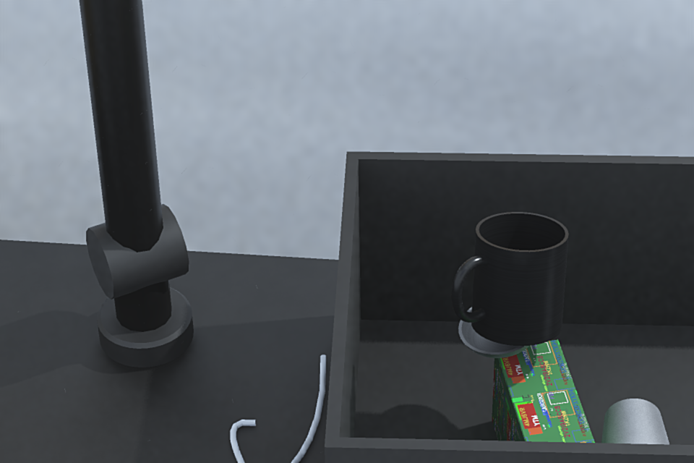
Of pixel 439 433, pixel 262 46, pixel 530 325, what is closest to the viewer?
pixel 530 325

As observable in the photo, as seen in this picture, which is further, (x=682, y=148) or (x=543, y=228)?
(x=682, y=148)

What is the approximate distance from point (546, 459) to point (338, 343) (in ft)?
0.72

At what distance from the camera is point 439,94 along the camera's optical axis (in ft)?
7.88

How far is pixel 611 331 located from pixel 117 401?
517mm

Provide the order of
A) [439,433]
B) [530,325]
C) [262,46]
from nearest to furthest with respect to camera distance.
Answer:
[530,325]
[439,433]
[262,46]

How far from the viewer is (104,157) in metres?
1.95

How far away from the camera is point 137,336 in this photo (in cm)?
208.5

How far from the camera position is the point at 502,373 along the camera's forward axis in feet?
6.36

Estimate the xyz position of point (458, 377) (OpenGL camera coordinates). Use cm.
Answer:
(11.4, -15.0, -207.6)

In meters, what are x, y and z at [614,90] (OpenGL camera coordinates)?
(0.312, 0.164, -2.370)

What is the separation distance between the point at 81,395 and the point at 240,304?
0.21 m

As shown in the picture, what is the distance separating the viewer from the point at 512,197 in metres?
2.03

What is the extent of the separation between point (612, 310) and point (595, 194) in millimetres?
160

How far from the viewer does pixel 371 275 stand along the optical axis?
2103 mm

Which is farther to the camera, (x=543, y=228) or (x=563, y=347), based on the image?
(x=563, y=347)

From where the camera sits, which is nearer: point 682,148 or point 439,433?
point 439,433

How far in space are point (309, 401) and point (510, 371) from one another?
0.23 metres

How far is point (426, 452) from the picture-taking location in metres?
1.71

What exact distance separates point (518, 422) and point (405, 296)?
27.5 centimetres

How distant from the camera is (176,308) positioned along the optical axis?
2.12 m

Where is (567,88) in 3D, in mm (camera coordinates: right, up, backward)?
(258, 167, -2376)

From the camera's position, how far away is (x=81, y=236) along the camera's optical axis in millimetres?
2613
